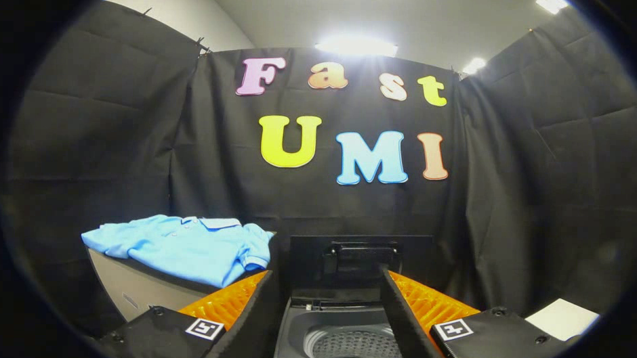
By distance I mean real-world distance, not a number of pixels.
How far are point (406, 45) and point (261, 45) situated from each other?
1802 mm

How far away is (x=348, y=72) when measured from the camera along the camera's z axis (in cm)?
117.7

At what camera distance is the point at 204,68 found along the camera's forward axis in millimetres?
1074

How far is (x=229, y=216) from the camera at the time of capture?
103.5 centimetres

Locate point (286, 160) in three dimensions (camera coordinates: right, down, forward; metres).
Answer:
(-0.161, -0.105, 1.098)

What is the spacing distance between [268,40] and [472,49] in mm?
2540

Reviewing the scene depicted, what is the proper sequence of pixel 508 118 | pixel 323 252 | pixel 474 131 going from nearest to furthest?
pixel 323 252
pixel 508 118
pixel 474 131

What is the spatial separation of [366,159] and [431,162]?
14.30 inches

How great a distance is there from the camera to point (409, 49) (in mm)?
2129

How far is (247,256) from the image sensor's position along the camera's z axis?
0.955 feet

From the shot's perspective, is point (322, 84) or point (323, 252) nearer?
point (323, 252)

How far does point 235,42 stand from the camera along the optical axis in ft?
5.776

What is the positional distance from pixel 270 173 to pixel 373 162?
514 millimetres

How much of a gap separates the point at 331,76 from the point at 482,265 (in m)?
1.423

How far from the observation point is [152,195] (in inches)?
32.42

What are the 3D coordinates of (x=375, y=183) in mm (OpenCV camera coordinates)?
(279, 26, 1061)

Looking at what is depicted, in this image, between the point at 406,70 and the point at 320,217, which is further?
the point at 406,70

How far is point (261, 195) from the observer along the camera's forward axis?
1.060 meters

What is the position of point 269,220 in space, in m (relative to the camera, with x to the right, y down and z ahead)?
(-0.242, 0.229, 1.048)

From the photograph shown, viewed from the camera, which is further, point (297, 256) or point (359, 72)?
point (359, 72)

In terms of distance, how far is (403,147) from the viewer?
108.9 cm

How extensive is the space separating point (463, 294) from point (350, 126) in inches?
48.57

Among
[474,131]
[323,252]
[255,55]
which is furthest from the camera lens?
[255,55]
